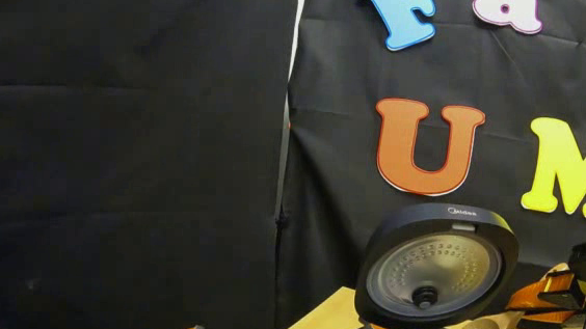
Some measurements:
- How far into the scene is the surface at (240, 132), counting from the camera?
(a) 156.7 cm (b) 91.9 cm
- b
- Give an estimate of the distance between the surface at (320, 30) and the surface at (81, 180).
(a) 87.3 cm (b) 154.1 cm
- a
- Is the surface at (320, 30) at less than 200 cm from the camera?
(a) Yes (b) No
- a
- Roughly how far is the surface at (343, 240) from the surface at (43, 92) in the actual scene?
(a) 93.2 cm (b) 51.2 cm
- a
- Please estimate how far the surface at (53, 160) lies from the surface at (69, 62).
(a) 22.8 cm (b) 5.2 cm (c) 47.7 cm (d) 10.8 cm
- a
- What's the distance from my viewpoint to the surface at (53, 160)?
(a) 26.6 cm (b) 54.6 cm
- b
